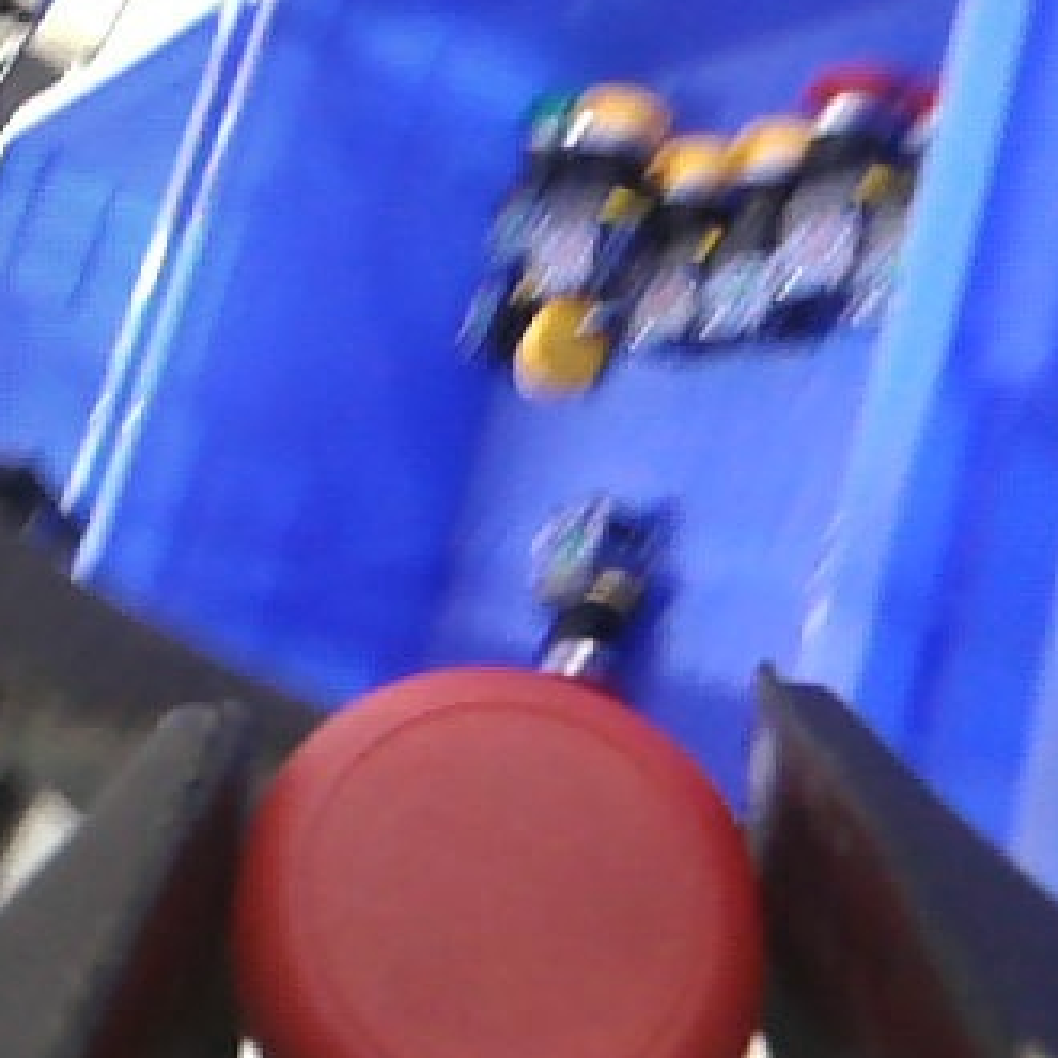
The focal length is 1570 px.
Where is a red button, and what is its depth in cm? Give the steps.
Pixel: (504, 966)
Opposite edges: (238, 929), (758, 929)
Size in the image = 758 - 238 = 520 px
Physical size ≈ 3.4 cm
Depth = focal length · physical size / size in the image = 1570 · 3.4 / 520 = 10.3 cm
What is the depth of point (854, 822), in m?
0.091
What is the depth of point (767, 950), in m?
0.109
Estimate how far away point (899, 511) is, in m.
0.279
